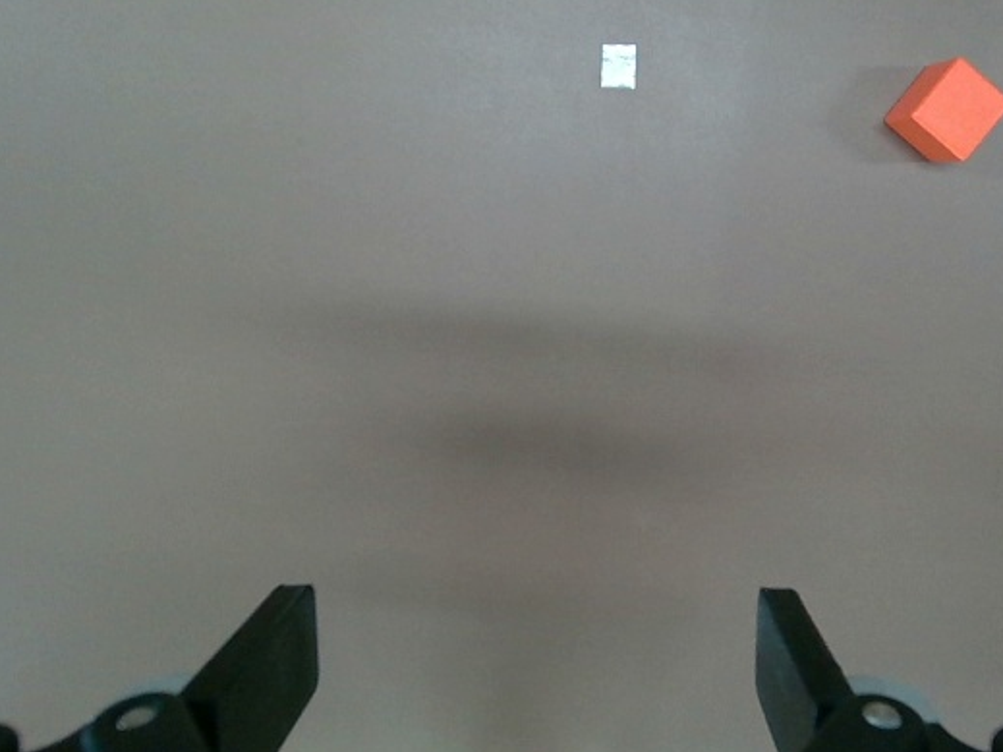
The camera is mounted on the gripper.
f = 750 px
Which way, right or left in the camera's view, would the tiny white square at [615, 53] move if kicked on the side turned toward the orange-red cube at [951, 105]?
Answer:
left
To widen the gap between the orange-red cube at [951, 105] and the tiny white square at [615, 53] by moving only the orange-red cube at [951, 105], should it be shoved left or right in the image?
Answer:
right
